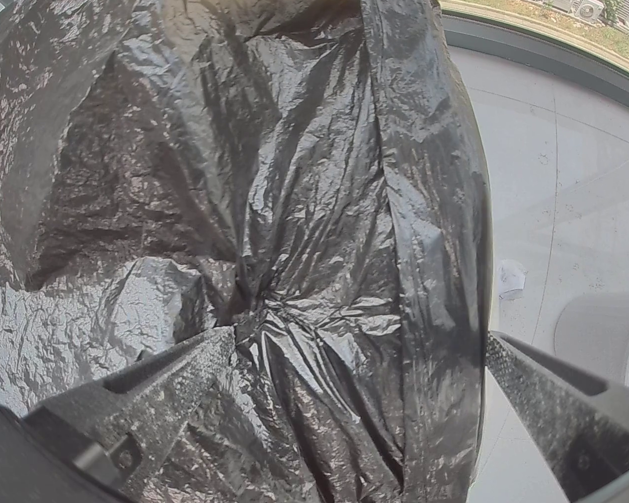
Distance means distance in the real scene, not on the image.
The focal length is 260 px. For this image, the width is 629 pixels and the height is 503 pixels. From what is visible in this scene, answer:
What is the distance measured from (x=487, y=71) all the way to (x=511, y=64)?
0.085m

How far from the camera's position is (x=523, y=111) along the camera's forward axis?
433mm

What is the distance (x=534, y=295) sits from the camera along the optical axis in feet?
1.380

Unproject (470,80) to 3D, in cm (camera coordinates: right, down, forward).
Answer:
(37.8, -41.1, 47.1)

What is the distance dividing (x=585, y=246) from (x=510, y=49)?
0.522 metres

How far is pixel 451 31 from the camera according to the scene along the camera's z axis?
0.440 m

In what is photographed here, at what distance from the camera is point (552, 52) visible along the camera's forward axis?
1.194 ft

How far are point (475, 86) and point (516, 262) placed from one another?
0.431 metres

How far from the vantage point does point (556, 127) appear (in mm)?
408

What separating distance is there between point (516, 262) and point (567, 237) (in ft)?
0.478

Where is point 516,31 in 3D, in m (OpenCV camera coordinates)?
(0.522, -0.562, 0.390)

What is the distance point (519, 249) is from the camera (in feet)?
1.426

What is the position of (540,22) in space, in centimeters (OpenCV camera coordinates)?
(55.3, -55.3, 32.5)

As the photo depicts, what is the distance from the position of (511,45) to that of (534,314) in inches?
25.63

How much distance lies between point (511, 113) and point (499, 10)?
11.15 inches

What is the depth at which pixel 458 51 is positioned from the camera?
1.573ft

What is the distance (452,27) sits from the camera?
17.29 inches

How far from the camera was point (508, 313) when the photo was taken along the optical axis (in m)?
0.435
